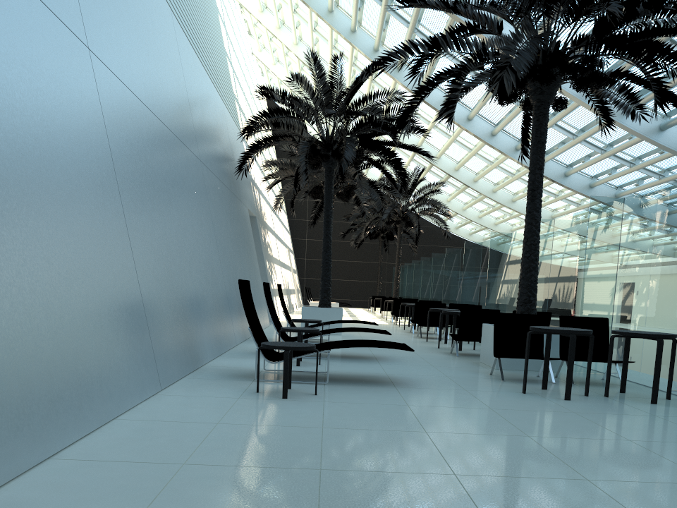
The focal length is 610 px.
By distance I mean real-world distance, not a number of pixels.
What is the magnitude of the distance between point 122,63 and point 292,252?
3063cm

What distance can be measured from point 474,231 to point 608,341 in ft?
99.9

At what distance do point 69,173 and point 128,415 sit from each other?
1938 mm

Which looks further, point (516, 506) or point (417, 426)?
point (417, 426)

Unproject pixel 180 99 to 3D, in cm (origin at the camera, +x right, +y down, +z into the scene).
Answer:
(-253, -242, 1046)

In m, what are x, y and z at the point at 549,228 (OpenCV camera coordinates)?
(4.09, -0.47, 12.18)

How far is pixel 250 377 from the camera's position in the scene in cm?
724

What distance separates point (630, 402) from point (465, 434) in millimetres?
2978

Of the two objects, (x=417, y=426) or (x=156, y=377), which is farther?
(x=156, y=377)

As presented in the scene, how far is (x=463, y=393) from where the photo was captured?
22.1 ft

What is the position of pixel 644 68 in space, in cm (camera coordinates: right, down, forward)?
(408, -243, 872)

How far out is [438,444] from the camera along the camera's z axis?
4297mm

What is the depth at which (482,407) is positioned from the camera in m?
5.90

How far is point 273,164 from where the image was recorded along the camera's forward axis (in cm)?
2081

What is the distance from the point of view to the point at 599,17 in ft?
31.8

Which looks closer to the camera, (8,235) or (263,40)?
(8,235)

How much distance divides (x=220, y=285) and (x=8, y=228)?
22.5 feet

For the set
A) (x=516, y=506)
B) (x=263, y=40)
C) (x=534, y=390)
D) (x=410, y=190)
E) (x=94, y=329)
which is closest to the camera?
(x=516, y=506)

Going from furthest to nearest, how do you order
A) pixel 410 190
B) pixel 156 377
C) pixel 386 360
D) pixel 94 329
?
1. pixel 410 190
2. pixel 386 360
3. pixel 156 377
4. pixel 94 329

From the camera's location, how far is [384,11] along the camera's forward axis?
18.9 m

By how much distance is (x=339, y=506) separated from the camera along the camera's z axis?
2930 millimetres

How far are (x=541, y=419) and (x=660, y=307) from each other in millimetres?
3533

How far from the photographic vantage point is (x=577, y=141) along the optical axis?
1861cm
